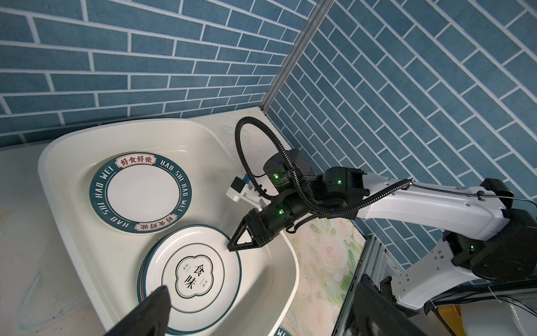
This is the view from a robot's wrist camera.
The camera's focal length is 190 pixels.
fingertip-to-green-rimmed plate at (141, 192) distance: 16 inches
